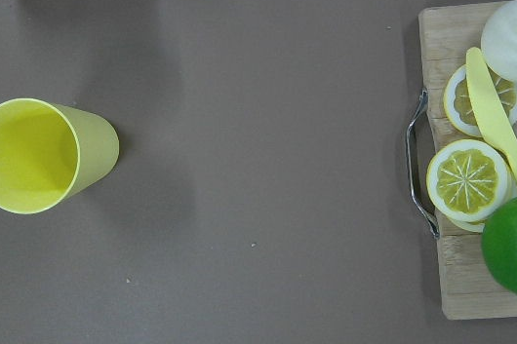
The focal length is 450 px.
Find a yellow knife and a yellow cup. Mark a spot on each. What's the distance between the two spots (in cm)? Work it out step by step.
Yellow knife: pixel (493, 124), depth ≈ 33.4 cm
Yellow cup: pixel (44, 151), depth ≈ 36.1 cm
Gap in the image plane ≈ 34.5 cm
Depth gap = 36.1 − 33.4 = 2.7 cm
Total distance = √(gap in the image plane² + depth gap²) = √(34.5² + 2.7²) = 34.6 cm
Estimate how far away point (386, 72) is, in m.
0.363
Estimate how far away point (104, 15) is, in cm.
37.9
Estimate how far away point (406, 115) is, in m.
0.361
